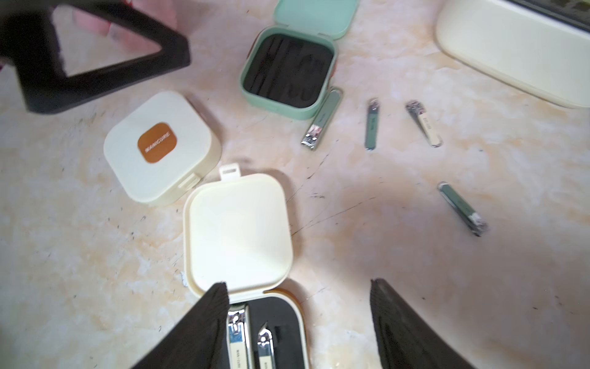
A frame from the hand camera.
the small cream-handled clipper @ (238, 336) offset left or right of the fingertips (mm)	left 53
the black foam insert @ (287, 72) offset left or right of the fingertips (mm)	left 12
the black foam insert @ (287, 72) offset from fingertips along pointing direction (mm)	240
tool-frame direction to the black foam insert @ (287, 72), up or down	up
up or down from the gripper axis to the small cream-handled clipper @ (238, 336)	down
